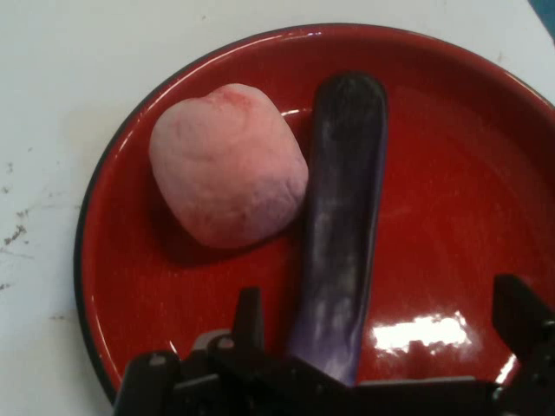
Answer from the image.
Prompt: At what distance from the camera does the purple eggplant at pixel <342, 224> appear? Tell me briefly.
Response: Looks like 0.230 m.

Prompt: How far away does the spot at pixel <113, 16> sit from the point where this was shot? Answer in a sentence.
Response: Its depth is about 0.331 m.

Prompt: At what distance from the camera does the spot at pixel <508, 206> appear? Tell me briefly.
Response: 0.269 m.

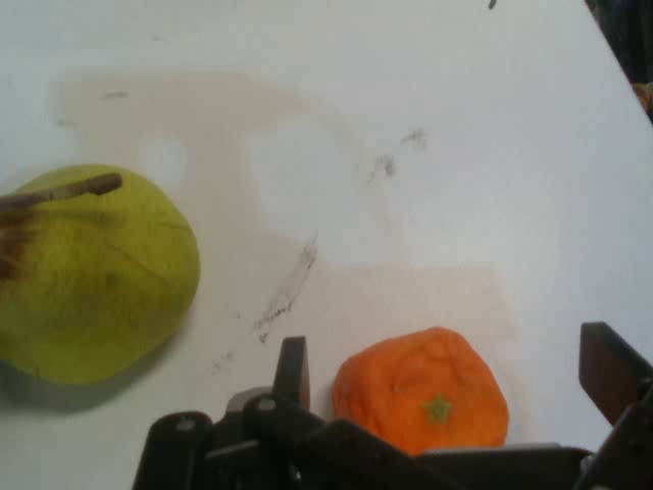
Prompt: At what distance from the camera does the orange at pixel <420, 390> appear? Tell me briefly.
Response: Looks like 0.194 m.

Prompt: How far away does the spot at pixel <283, 209> sit from the point where this was shot? Answer in a sentence.
Response: Its depth is about 0.271 m.

Prompt: At what distance from the camera does the spot at pixel <484, 209> appear? Tell me briefly.
Response: 0.273 m.

